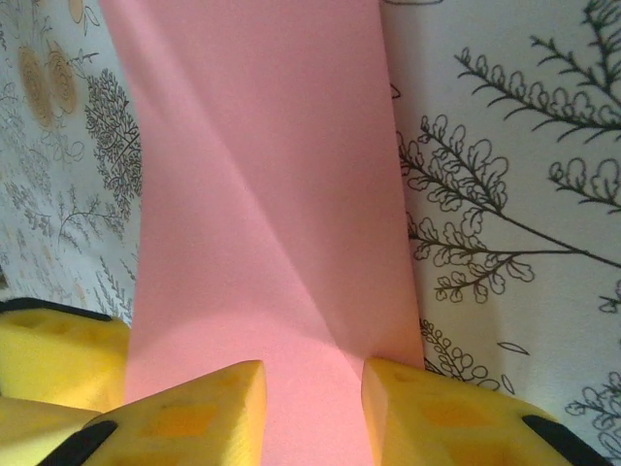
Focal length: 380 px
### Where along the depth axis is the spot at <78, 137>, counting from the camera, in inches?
6.9 in.

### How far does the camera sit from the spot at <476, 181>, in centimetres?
Depth: 6.3 cm.

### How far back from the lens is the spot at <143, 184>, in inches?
It's about 5.6 in away.

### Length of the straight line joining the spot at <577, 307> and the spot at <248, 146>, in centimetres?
Around 7.6 cm, point to point.

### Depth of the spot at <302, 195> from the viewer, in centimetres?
That's 8.8 cm.

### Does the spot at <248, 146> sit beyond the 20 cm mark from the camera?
No

